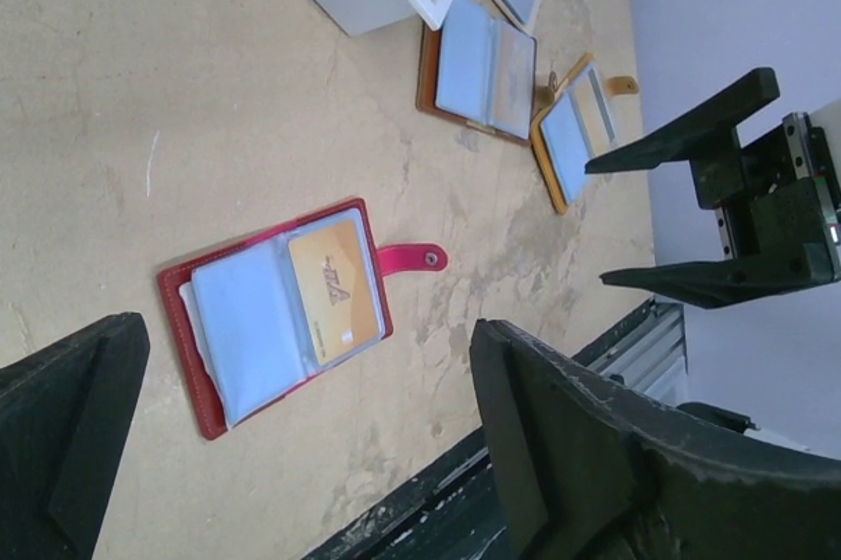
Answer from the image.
How far from the tips of my gripper is the yellow card seen at (327, 253)? Reply in plain English. The distance from the fingertips to the yellow card seen at (327, 253) is 24.4cm.
How far does the camera sit from the pink strap? Reply in plain English. The estimated depth of the pink strap from the camera is 42.9cm.
Relative to the gripper, how far over to the left or right is the pink strap? Reply in plain English. Laterally, the pink strap lies away from the gripper tips by 6.8cm to the right.
